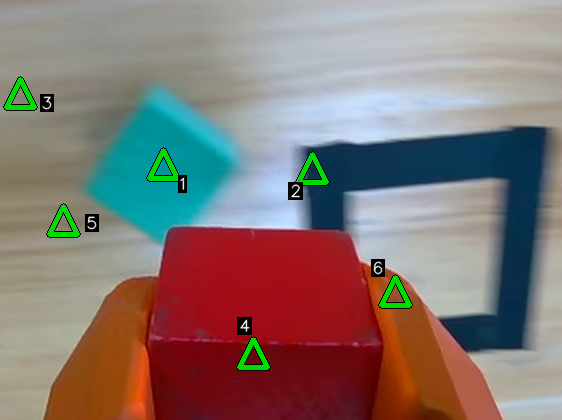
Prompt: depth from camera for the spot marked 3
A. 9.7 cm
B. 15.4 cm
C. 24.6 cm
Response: C

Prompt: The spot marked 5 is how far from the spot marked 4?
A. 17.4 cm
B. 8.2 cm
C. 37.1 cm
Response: A

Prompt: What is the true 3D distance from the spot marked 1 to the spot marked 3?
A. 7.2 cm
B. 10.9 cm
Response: A

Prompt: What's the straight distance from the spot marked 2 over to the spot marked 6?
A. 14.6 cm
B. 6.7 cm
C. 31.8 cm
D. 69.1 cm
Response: A

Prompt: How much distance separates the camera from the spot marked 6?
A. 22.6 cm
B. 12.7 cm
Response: B

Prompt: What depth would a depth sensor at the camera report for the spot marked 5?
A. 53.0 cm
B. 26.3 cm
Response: B

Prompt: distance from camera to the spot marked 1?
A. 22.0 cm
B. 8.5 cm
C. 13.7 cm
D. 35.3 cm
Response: A

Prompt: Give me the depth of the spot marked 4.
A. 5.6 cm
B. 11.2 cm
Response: B

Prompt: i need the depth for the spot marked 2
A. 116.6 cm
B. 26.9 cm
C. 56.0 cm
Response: B

